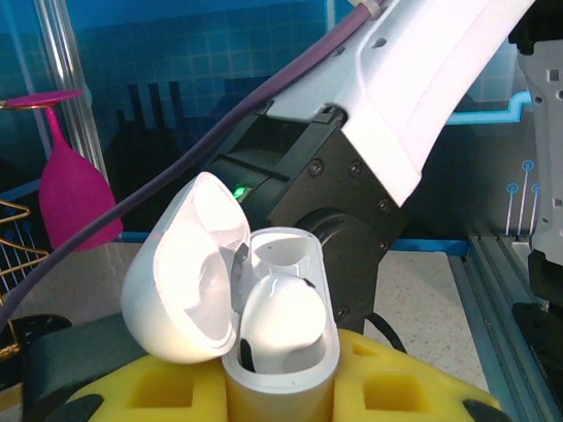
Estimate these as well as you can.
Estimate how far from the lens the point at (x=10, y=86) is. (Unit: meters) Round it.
Close to 0.66m.
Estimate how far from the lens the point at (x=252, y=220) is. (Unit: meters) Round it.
Close to 0.13m.
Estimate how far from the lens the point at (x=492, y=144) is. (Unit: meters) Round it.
Close to 0.64m.
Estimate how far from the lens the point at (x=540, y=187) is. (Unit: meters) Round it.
Close to 0.33m.
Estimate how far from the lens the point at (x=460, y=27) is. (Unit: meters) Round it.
Close to 0.16m.
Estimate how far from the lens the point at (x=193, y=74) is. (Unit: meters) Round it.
Close to 0.72m.
